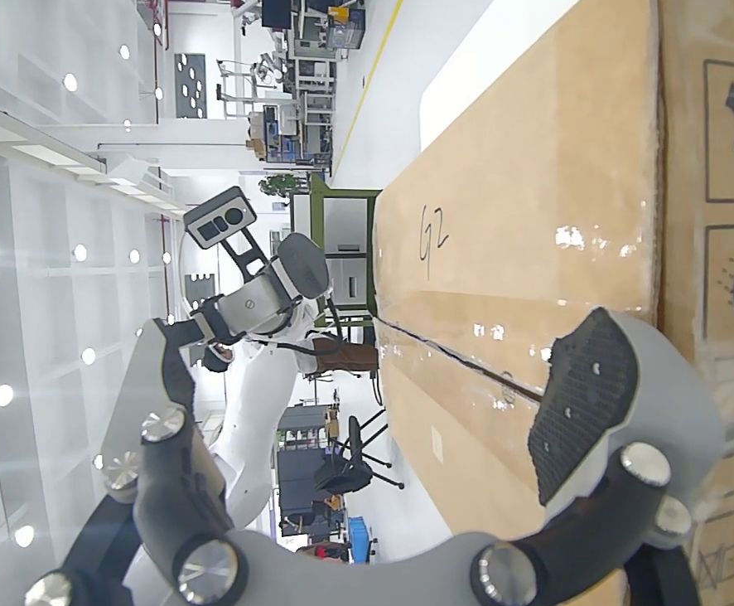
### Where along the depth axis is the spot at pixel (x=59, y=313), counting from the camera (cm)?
457 cm

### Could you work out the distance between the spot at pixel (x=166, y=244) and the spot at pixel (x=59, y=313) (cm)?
215 cm

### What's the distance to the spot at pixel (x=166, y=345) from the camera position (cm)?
11 cm

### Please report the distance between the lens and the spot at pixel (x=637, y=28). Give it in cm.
8 cm

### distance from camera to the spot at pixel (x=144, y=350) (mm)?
106 mm

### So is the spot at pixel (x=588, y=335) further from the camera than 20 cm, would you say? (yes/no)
No

